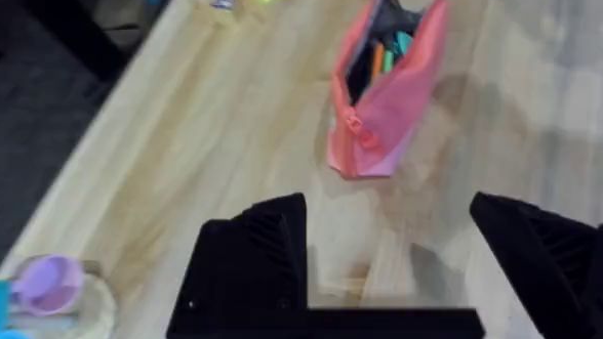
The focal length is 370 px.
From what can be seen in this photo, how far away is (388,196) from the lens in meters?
0.417

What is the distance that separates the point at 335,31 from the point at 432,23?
0.508 feet

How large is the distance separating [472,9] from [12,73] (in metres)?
2.052

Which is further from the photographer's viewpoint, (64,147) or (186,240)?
(64,147)

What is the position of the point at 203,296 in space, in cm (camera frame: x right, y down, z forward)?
(-3.3, 4.3, 12.6)

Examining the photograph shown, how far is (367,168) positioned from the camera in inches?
15.69

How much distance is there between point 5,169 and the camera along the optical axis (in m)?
1.564

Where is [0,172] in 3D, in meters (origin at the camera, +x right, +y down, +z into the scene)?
(-1.249, 0.013, 1.560)

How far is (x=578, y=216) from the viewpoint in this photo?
15.08 inches

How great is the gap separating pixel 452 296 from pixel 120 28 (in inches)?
69.25

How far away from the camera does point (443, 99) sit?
1.500 ft

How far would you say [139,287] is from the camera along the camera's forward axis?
16.12 inches

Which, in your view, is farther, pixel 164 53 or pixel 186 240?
pixel 164 53

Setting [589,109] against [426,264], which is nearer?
[426,264]

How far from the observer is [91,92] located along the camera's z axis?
5.251 feet

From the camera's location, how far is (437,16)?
403mm

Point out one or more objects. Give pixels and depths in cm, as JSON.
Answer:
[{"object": "small purple cup", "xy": [46, 284], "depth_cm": 37.3}]

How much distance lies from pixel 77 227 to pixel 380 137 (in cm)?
37.1
